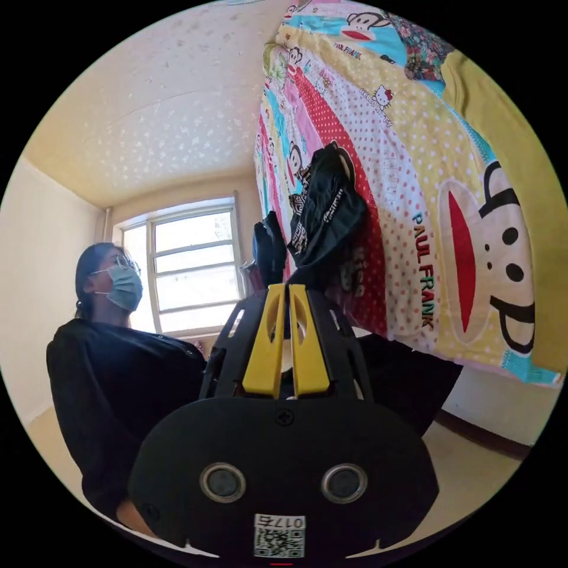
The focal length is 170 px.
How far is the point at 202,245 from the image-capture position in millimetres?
1919

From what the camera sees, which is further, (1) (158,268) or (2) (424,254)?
(1) (158,268)

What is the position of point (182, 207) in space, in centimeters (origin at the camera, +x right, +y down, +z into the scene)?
(-127.7, -104.3, 171.0)

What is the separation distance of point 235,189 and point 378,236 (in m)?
2.012

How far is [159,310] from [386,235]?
2456 millimetres

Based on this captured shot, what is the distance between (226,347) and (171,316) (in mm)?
2314

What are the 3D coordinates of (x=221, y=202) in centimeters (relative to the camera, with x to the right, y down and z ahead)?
(-78.6, -110.3, 183.8)

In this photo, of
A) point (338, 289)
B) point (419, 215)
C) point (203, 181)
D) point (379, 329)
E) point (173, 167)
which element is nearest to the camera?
point (419, 215)

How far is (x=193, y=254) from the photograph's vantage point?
75.39 inches

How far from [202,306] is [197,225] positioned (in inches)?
41.75

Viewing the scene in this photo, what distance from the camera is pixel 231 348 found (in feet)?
0.239

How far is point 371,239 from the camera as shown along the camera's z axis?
266 mm

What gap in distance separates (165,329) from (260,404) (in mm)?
2425

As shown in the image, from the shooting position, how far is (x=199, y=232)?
192.8cm

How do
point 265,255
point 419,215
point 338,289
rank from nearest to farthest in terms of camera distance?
1. point 419,215
2. point 338,289
3. point 265,255

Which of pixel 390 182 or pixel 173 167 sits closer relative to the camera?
pixel 390 182

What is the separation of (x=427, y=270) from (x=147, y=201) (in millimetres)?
2647

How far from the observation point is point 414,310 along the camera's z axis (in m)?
0.195

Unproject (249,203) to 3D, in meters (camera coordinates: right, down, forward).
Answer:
(-0.409, -1.027, 1.781)

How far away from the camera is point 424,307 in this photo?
178 millimetres

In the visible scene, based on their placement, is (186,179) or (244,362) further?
(186,179)

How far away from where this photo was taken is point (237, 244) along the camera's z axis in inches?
73.75

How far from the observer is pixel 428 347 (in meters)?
0.172
